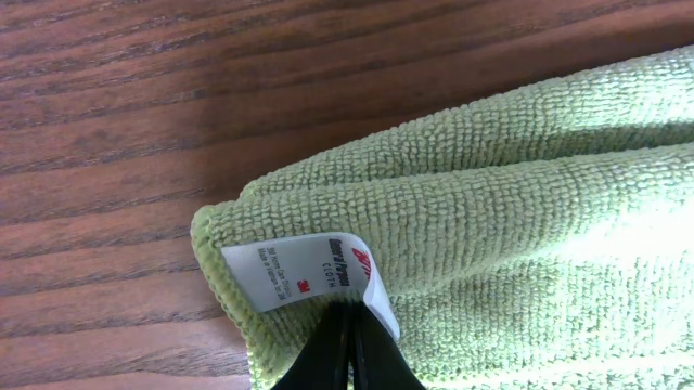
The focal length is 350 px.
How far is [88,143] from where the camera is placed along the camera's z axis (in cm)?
8.9

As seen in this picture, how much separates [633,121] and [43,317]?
0.526 ft

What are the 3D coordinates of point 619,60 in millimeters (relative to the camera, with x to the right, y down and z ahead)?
(67, -33, 86)

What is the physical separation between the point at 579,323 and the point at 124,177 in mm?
123

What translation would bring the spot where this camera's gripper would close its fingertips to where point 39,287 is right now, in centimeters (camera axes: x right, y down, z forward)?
(-8.5, -0.8, 0.1)

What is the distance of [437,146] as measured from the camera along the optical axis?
8.0 cm

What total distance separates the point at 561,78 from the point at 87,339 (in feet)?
0.47

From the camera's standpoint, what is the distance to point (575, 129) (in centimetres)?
7.9

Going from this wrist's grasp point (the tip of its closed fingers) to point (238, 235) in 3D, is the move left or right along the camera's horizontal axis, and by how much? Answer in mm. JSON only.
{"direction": "left", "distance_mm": 23}

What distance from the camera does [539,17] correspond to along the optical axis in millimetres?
84

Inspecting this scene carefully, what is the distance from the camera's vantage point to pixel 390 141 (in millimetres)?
80

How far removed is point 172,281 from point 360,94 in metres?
0.07

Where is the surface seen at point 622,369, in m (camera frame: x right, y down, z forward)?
(0.074, 0.047, 0.094)

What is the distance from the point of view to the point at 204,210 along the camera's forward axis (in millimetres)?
76

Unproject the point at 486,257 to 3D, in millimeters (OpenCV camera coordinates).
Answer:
(31, 14, 79)

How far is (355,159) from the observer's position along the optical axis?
8.0 centimetres

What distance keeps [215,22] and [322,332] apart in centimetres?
7.5

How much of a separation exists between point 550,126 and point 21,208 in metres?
0.13

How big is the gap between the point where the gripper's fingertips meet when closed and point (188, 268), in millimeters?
45

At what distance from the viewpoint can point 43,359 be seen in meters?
0.10

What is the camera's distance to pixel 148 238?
0.09 m
